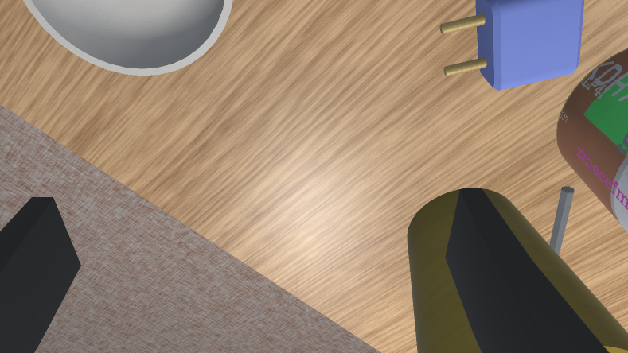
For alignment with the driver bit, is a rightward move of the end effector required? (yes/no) Yes
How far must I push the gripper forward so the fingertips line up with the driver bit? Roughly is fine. Around 11 cm forward.
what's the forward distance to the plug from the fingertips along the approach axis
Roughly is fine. 9 cm in the pointing direction.
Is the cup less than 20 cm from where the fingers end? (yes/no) Yes
